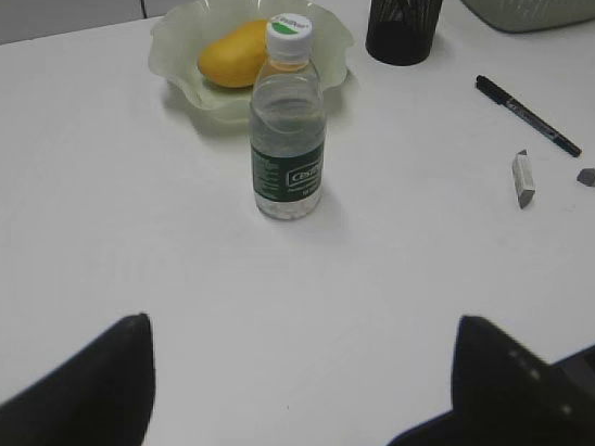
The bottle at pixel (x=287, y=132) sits 376 millimetres from the camera.
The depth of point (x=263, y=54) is 533 millimetres.
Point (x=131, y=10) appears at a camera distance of 651 millimetres.
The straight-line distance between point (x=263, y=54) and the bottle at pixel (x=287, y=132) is 191 millimetres.
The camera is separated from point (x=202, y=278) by 410 millimetres.
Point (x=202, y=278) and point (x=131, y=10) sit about 409 millimetres from each other.
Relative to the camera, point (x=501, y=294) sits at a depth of 409 millimetres.
